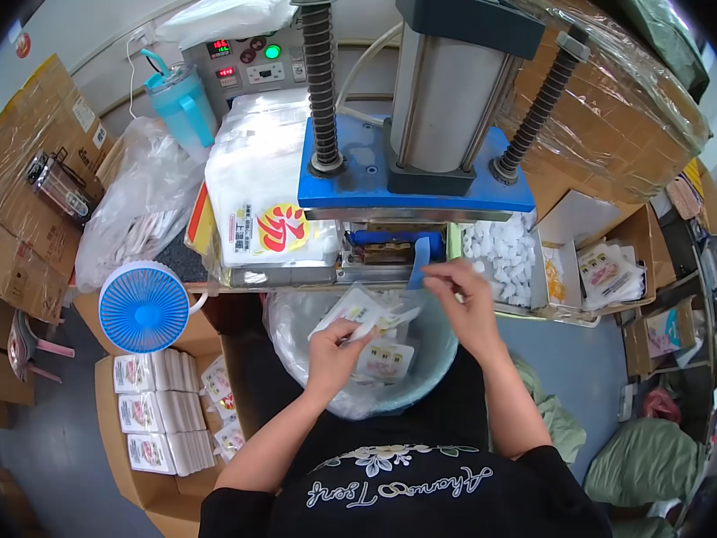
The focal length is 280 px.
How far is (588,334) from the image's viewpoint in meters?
1.191

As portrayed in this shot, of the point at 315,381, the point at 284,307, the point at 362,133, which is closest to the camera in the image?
the point at 362,133

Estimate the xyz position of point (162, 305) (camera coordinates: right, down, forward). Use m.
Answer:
(-0.319, 0.058, 0.361)

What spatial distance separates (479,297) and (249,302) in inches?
25.82

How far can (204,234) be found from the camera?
409 millimetres

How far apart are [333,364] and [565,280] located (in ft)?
1.562

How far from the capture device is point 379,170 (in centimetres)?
24.2

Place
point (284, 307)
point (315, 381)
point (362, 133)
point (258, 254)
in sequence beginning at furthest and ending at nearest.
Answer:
point (284, 307) → point (258, 254) → point (315, 381) → point (362, 133)

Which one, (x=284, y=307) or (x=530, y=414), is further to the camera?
(x=284, y=307)

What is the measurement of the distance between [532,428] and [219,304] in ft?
2.655

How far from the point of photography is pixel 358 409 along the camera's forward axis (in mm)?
458

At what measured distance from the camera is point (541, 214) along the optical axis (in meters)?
0.389

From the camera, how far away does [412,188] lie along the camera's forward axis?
229 mm

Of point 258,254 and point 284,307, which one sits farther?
point 284,307

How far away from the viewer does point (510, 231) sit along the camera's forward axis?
1.405ft

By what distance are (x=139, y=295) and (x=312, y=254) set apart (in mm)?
294

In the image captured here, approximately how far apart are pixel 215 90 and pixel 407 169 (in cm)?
50.4

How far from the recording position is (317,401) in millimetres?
319

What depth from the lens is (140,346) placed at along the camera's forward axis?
0.338 m

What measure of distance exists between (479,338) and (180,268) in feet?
1.701

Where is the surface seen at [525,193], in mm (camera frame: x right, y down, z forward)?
(174, -79, 241)

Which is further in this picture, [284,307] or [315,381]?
[284,307]

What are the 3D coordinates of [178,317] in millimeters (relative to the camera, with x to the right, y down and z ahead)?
(-311, 83, 396)
